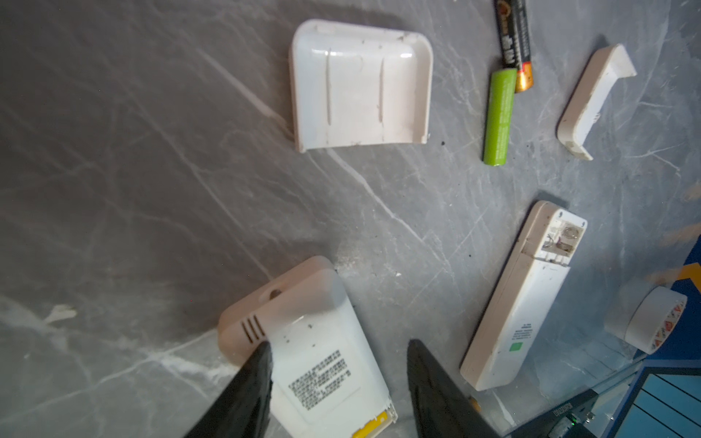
Query: fingertips—the green battery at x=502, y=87 distance, in centimeters? Leave out the unit.
Result: 13.6
